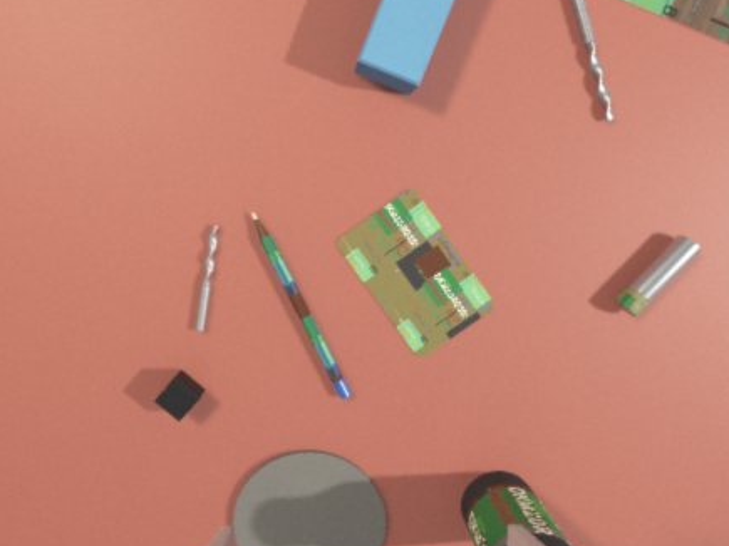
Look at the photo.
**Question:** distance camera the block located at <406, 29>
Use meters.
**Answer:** Approximately 0.28 m

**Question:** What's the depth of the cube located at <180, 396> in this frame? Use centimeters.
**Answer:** Approximately 31 cm

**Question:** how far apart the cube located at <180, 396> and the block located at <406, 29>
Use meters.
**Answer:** Approximately 0.23 m

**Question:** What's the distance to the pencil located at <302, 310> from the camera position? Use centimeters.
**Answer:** Approximately 32 cm

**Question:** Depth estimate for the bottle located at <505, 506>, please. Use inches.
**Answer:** Approximately 13 in

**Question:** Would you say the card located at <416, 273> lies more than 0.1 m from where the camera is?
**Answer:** Yes

